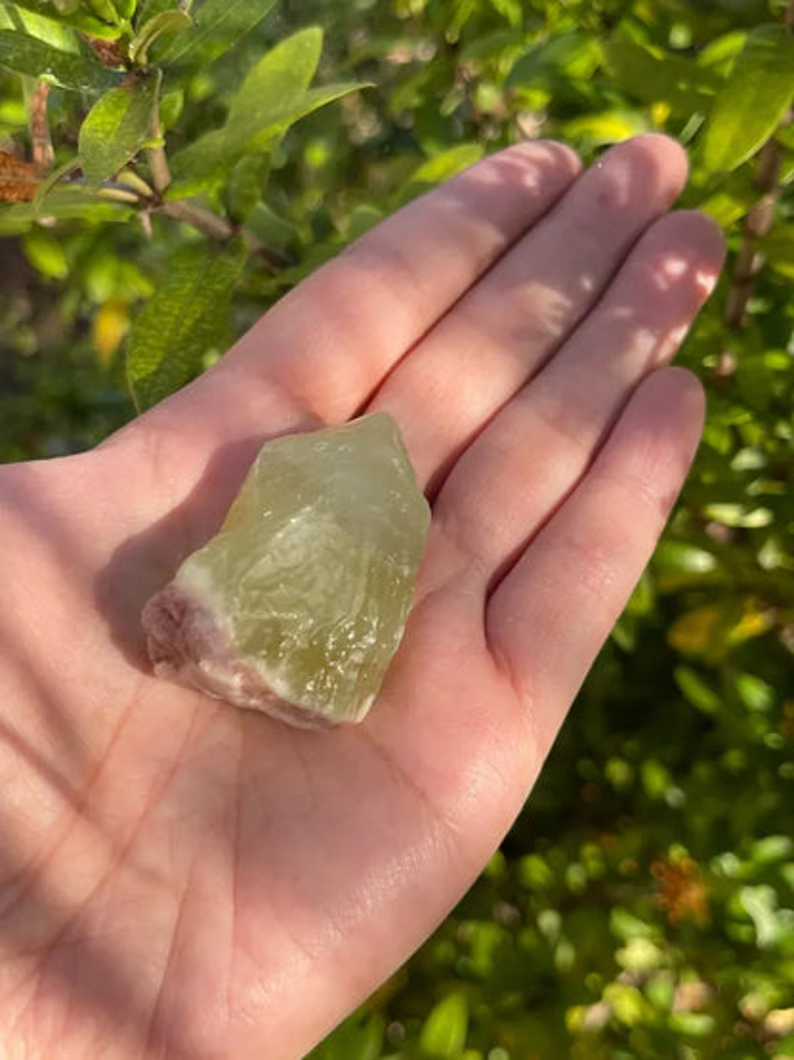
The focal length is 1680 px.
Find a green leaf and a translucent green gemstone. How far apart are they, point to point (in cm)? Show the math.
Green leaf: pixel (247, 136), depth ≈ 28.3 cm
Translucent green gemstone: pixel (300, 577), depth ≈ 28.3 cm
Gap in the image plane ≈ 7.5 cm
Depth gap = 28.3 - 28.3 = 0.0 cm
Straight-line distance = sqrt(gap in the image plane^2 + depth gap^2) = sqrt(7.5^2 + 0.0^2) = 7.5 cm
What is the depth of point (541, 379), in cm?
31.6
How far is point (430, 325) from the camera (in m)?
0.326
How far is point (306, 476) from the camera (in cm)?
28.6
